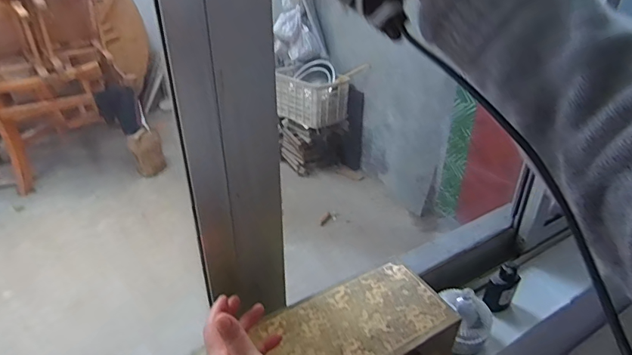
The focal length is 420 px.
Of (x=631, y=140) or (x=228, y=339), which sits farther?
(x=228, y=339)

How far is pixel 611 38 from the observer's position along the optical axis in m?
0.257

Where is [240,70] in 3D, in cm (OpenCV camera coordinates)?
(-7.4, -10.5, 41.8)

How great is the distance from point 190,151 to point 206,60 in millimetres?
94

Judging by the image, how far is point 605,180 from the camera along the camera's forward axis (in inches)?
9.73

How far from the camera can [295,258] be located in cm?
246.3

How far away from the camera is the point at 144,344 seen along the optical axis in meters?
1.987

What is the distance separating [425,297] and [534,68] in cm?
35.4

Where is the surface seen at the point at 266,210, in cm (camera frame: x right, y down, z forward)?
(-6.0, 4.0, 51.2)

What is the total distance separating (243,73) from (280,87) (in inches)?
99.21

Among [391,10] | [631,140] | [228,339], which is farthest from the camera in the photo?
[228,339]

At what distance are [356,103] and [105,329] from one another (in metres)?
1.992

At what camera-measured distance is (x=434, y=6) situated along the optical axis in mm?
303

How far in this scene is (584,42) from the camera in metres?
0.258

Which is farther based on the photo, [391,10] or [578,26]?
[391,10]

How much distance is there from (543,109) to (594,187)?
0.060 m

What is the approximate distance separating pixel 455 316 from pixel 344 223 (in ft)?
6.921

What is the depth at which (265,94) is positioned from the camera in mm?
445

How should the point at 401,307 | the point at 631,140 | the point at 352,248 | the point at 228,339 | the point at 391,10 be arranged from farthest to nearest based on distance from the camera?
the point at 352,248 → the point at 401,307 → the point at 228,339 → the point at 391,10 → the point at 631,140

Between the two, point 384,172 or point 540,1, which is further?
point 384,172

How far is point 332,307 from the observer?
20.95 inches

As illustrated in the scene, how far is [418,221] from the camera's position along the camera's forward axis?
8.849 feet

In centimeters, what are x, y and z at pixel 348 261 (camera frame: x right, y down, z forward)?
(19.5, 51.1, 257.2)
